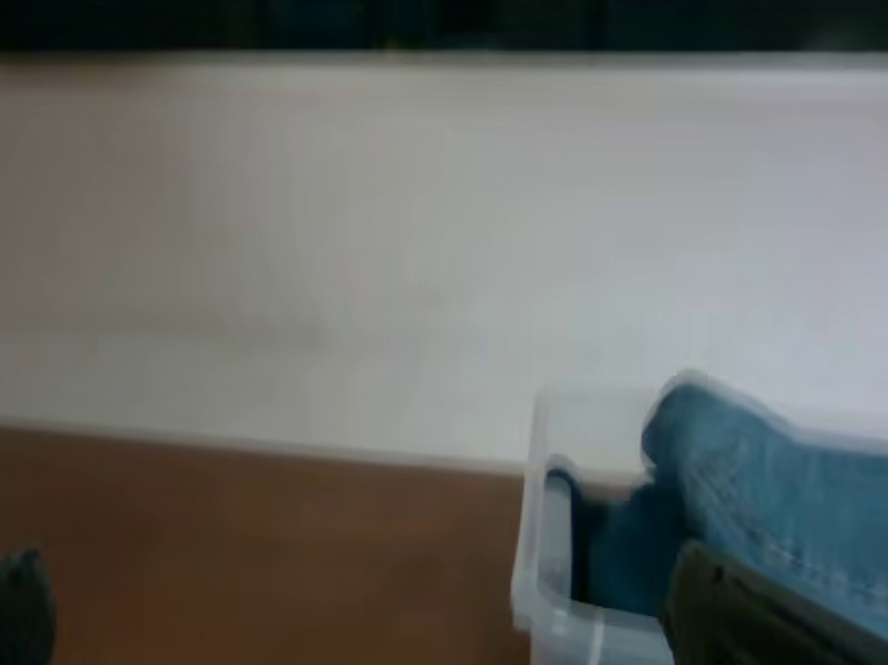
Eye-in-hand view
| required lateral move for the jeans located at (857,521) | right |
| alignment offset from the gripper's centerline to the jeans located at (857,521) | right 24.1 centimeters, down 13.7 centimeters |
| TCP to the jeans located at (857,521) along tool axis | 17.0 centimeters |
